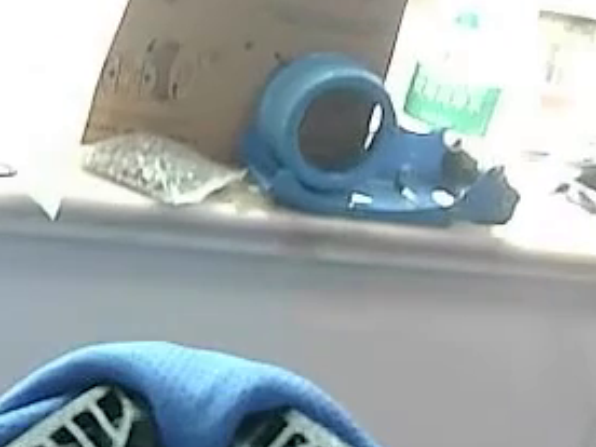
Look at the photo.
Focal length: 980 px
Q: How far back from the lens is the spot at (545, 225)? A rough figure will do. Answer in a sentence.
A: The spot at (545, 225) sits about 69 cm away.
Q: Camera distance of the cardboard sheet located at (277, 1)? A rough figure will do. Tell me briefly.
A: Estimated at 59 cm.
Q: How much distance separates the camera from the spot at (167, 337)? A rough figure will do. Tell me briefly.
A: Looks like 58 cm.
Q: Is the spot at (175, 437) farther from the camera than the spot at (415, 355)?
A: no
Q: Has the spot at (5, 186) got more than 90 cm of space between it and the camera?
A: no
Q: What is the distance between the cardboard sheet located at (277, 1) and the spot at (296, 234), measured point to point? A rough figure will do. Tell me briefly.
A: Around 14 cm.
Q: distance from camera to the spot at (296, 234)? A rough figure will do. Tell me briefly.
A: 57 cm, roughly.
